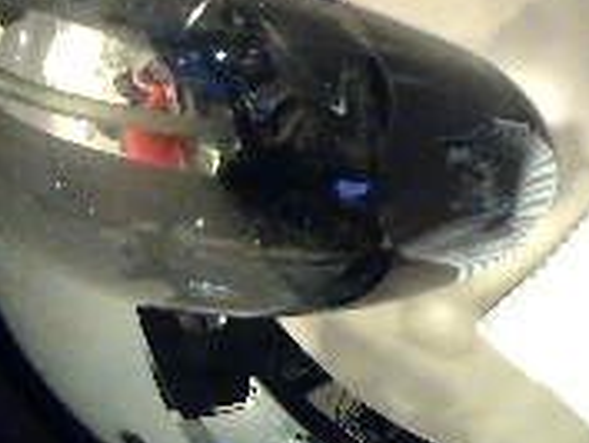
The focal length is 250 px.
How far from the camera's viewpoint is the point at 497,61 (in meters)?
0.12

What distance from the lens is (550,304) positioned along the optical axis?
13.0 centimetres

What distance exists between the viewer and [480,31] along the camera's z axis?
126mm

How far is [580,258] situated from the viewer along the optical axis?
10.8cm

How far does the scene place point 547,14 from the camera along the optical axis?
7.5cm

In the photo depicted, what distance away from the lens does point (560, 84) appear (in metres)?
0.09

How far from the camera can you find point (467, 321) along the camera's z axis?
7.88 inches

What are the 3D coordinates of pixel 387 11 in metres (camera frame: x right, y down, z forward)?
(0.091, -0.232, 0.202)

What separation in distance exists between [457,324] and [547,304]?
0.282 ft

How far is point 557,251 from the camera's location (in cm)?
12.0

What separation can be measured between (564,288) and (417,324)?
143 millimetres

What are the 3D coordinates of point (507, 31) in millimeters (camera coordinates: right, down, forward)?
(164, -139, 107)

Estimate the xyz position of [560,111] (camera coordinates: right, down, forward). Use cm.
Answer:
(18.1, -5.6, 9.7)

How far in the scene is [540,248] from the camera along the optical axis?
0.13 metres
